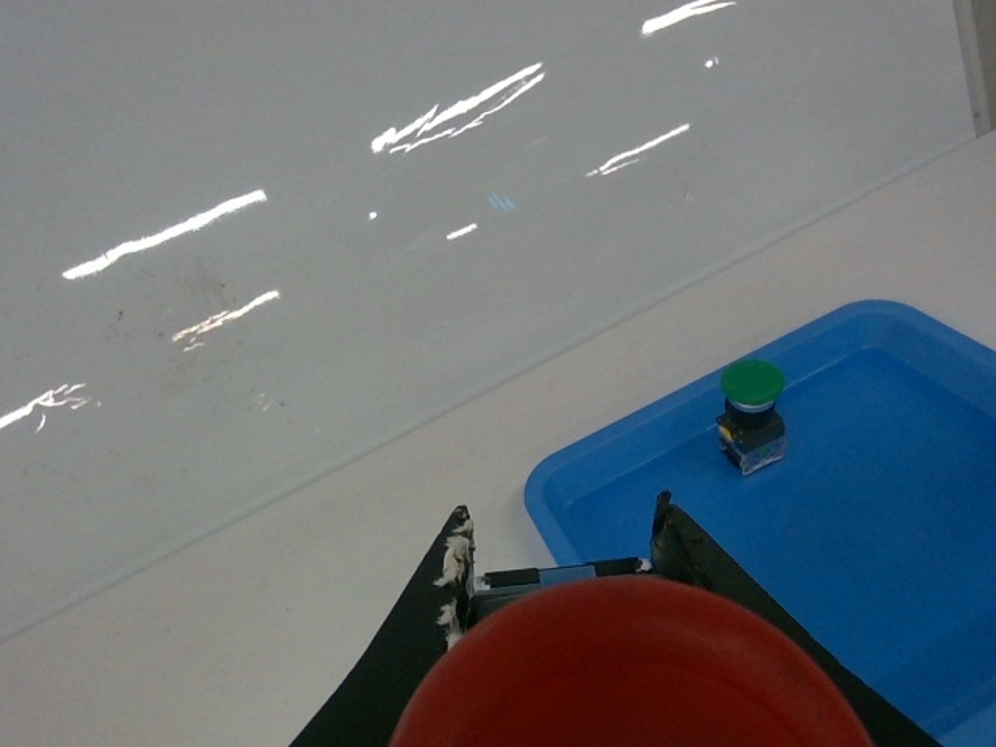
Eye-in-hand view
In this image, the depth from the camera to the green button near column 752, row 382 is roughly 39.0 cm.
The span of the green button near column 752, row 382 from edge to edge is 3.7 cm.
